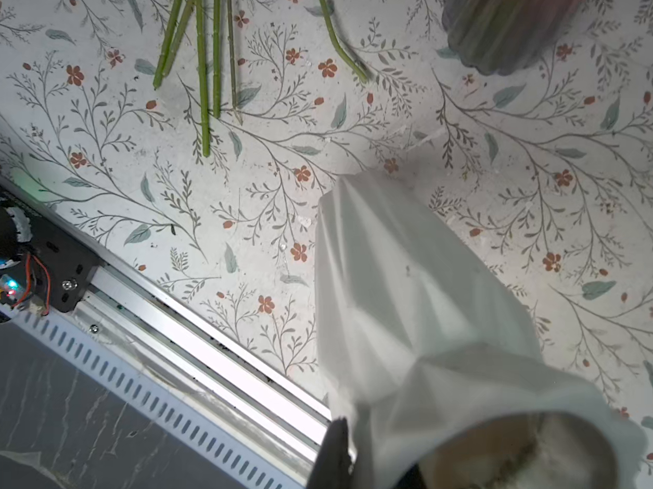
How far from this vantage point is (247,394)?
0.40m

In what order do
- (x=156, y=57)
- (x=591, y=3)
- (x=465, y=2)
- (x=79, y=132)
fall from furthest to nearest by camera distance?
(x=79, y=132) > (x=156, y=57) > (x=591, y=3) > (x=465, y=2)

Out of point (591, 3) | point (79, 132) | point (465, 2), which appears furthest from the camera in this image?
point (79, 132)

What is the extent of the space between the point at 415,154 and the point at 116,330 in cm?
36.2

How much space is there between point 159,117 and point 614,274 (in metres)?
0.47

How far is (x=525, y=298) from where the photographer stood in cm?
32.6

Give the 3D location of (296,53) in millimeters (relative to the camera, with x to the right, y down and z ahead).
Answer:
(-26, -170, 338)

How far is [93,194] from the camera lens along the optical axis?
15.62 inches

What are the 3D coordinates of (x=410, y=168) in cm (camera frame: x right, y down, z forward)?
(8.3, -6.9, 33.2)

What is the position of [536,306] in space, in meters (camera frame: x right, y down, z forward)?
(0.210, 0.058, 0.325)

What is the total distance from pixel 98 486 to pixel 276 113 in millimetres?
445

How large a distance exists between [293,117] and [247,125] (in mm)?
47

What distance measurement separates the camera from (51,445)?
44.3 centimetres

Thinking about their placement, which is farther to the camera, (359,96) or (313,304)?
(313,304)

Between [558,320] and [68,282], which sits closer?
[558,320]

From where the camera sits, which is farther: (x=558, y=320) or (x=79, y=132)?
(x=79, y=132)

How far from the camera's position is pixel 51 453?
44.4 centimetres

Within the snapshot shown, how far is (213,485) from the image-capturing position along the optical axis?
41.4cm

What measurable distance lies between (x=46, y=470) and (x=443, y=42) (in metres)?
0.61

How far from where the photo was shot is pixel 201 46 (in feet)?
1.14

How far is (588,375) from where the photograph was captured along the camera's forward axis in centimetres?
32.3

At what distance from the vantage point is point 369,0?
0.32 meters

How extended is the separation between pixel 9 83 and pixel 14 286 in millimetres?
197
